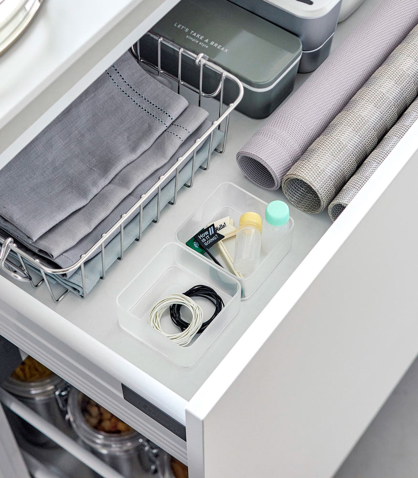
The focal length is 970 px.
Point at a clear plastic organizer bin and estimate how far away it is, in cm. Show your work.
Location: (169, 282)
Opposite edges: (120, 324), (234, 277)
Apparent span = √((234 − 120)² + (324 − 277)²) = 123 px
True span ≈ 10.9 cm
Depth = focal length × true span / apparent span = 970 × 10.9 / 123 = 86.0 cm
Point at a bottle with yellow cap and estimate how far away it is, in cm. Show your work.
Location: (248, 244)
Opposite edges: (244, 277), (251, 212)
Apparent span = √((251 − 244)² + (277 − 212)²) = 65 px
True span ≈ 5.8 cm
Depth = focal length × true span / apparent span = 970 × 5.8 / 65 = 86.6 cm
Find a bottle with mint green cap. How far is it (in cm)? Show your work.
Location: (274, 225)
Opposite edges: (267, 253), (281, 200)
Apparent span = √((281 − 267)² + (253 − 200)²) = 55 px
True span ≈ 4.8 cm
Depth = focal length × true span / apparent span = 970 × 4.8 / 55 = 84.7 cm
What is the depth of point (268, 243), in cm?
88.6
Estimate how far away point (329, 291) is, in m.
0.762
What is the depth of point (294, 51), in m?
0.943
